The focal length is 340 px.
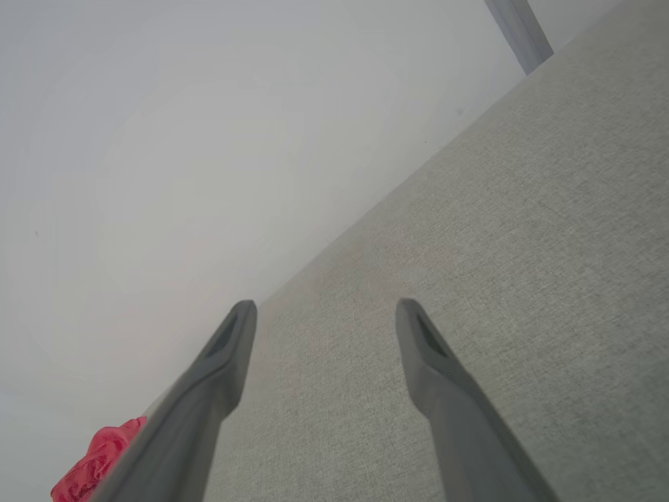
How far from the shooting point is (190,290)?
2.206 ft

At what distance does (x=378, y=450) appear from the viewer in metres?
0.21

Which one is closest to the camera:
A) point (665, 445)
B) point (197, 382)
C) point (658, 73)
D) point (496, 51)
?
point (197, 382)

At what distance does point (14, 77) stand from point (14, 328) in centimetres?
53.8

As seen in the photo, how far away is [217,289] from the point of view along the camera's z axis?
26.62 inches

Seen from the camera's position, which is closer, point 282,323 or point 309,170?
point 282,323

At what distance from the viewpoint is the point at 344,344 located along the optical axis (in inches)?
11.12

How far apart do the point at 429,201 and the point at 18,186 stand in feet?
2.15

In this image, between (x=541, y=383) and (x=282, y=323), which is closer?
(x=541, y=383)

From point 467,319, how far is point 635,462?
0.10 meters

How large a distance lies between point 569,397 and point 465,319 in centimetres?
6.8

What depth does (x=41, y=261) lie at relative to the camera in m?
0.61

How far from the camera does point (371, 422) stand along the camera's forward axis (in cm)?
22.2

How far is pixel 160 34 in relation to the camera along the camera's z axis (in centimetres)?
45.8

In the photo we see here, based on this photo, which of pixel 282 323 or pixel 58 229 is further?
pixel 58 229

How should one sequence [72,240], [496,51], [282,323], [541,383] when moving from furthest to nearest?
1. [72,240]
2. [496,51]
3. [282,323]
4. [541,383]

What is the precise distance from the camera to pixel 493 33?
49.2 cm

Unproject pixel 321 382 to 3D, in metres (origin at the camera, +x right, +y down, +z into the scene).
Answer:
(-0.010, 0.105, 0.276)

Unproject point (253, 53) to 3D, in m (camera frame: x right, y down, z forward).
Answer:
(-0.116, -0.282, 0.482)

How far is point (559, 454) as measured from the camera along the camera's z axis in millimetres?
150

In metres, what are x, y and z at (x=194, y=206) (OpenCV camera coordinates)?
(-0.243, -0.078, 0.586)

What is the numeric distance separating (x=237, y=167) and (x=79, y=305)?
1.502 ft

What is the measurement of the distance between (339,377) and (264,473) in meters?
0.10
